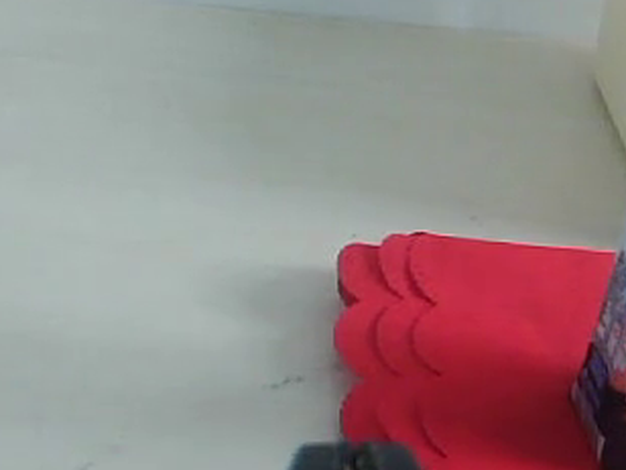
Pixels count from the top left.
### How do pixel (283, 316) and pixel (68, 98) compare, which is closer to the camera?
Pixel (283, 316).

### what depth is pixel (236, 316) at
16.5 in.

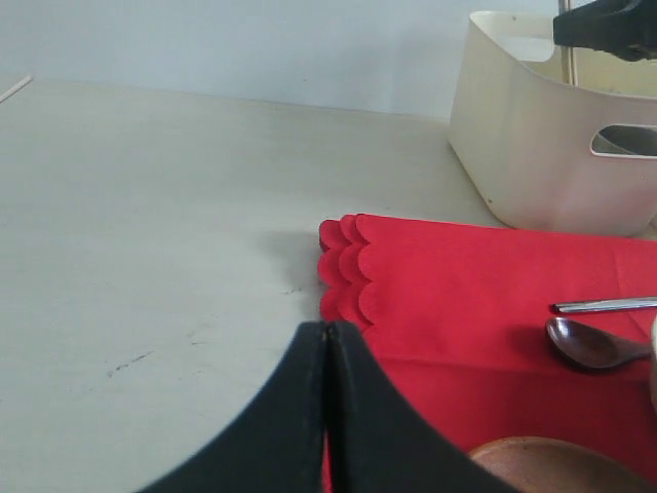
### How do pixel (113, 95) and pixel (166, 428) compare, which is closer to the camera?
Pixel (166, 428).

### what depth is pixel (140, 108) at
24.4 in.

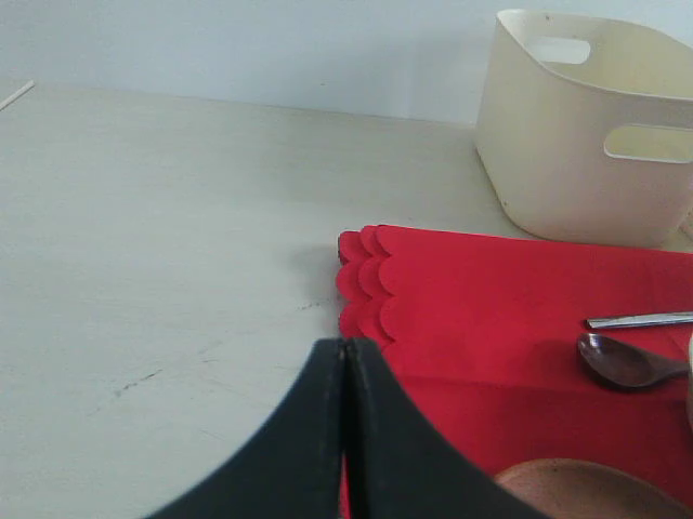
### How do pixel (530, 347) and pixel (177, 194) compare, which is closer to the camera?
Pixel (530, 347).

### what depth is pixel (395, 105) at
26.3 in.

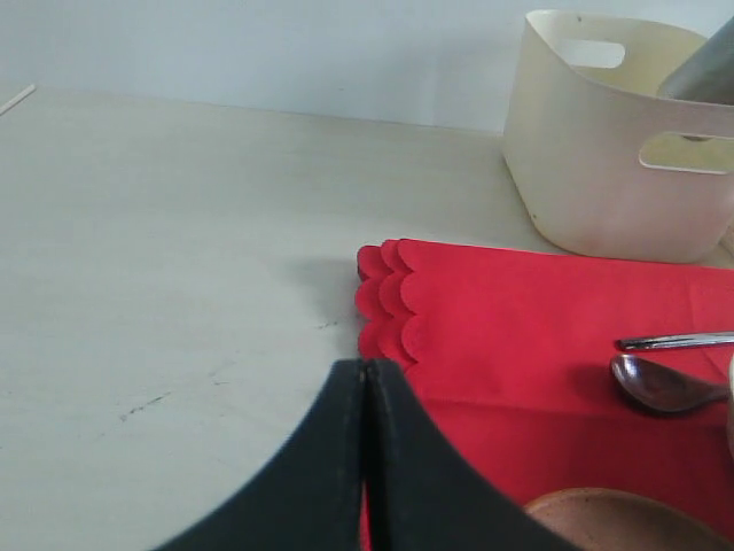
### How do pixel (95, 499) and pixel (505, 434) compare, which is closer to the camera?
Pixel (95, 499).

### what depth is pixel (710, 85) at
15.8 in.

